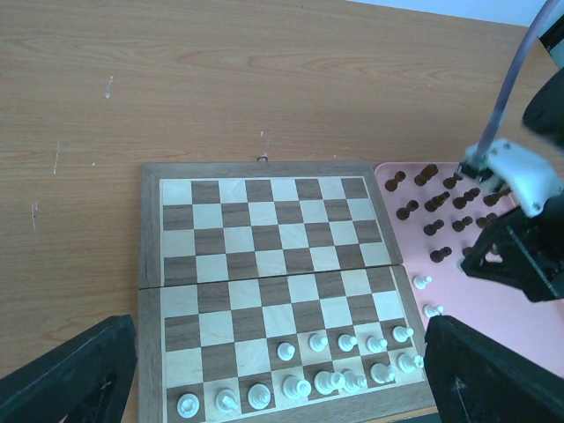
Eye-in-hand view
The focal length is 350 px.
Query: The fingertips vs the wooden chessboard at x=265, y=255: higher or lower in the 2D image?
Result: lower
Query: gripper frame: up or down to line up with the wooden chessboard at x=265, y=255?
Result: down
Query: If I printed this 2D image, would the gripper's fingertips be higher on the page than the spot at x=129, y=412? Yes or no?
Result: yes
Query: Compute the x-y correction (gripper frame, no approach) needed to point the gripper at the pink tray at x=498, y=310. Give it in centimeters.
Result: right: 27.1 centimeters, down: 21.7 centimeters
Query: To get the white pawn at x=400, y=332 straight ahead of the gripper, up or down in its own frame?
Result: down
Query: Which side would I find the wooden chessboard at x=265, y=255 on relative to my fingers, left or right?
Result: left
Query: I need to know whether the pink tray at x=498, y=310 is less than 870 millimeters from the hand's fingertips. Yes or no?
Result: yes
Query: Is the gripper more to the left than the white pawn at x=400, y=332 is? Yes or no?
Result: yes
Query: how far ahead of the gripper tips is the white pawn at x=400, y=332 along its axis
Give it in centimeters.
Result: approximately 20.1 centimeters
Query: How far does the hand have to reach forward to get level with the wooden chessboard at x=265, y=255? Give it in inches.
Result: approximately 9.5 inches
